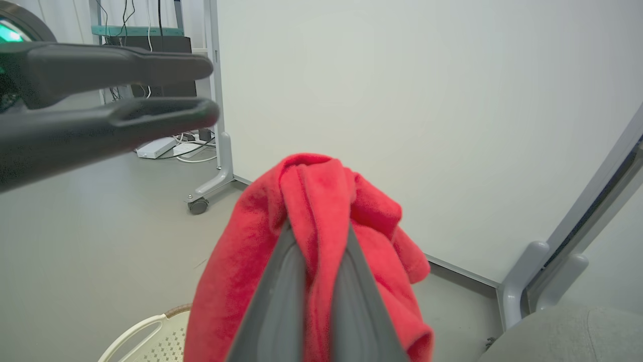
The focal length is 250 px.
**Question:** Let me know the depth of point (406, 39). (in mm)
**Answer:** 507 mm from the camera.

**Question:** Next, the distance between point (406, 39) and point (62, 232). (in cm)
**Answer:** Estimated: 109.7 cm.

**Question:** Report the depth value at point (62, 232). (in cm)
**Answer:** I'd say 71.9 cm.

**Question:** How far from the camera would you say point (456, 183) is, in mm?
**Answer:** About 579 mm from the camera.

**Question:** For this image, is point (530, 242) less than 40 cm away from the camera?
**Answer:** No.

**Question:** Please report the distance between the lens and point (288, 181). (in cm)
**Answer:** It's roughly 8.5 cm from the lens.

